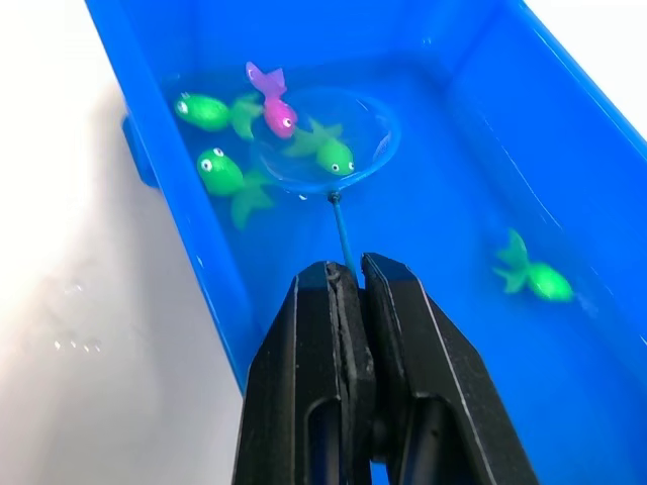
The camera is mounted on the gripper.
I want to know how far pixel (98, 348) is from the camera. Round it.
~0.15 m.
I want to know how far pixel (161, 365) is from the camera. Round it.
~0.15 m.
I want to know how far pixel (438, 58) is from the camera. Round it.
~0.24 m.
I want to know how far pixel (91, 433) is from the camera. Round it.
~0.14 m.
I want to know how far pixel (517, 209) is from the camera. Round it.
~0.22 m.
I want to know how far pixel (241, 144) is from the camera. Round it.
~0.18 m.
